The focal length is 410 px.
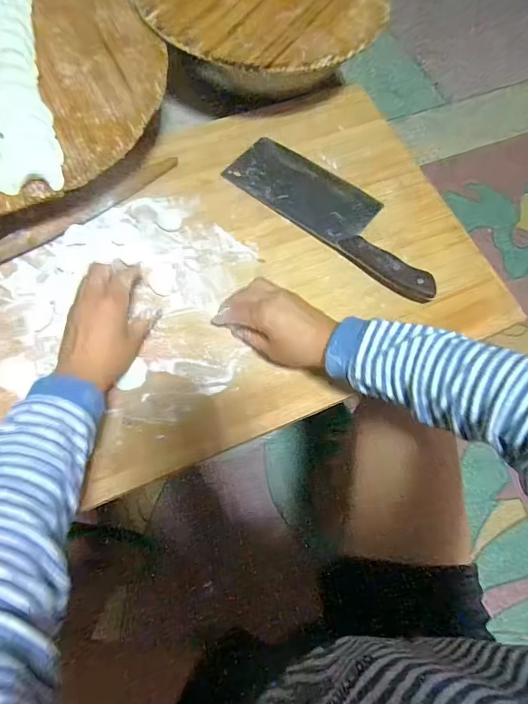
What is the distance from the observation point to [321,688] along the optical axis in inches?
10.78

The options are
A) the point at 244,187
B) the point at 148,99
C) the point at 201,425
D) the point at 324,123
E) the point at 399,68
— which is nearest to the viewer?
the point at 201,425

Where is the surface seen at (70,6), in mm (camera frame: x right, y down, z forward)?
(-260, -465, 551)

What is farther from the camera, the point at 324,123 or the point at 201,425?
the point at 324,123

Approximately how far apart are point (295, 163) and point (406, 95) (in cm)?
120.9

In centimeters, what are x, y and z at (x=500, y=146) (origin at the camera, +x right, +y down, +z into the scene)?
(76.8, -66.6, 132.1)

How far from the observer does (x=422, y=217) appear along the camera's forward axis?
55.2 cm

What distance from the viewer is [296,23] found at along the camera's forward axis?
0.545m

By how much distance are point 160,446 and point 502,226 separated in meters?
1.263

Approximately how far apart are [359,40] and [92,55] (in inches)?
13.48

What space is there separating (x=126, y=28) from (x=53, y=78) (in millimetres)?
124

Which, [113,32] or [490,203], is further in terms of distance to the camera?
[490,203]

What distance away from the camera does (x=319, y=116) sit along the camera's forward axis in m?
0.617

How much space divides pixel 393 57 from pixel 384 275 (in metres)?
1.396

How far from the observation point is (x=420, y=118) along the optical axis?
4.887 feet

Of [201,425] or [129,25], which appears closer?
[201,425]

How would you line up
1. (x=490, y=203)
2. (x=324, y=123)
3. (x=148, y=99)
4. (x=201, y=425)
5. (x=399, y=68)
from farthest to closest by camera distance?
(x=399, y=68) → (x=490, y=203) → (x=324, y=123) → (x=148, y=99) → (x=201, y=425)

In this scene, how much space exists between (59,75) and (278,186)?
0.296 meters

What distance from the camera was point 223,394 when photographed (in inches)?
17.95

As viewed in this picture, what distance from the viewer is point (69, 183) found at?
0.443 meters

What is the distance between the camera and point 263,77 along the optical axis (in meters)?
0.516

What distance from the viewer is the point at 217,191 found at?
1.812 feet

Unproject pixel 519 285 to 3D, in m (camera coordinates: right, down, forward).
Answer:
(0.781, -0.202, 1.246)
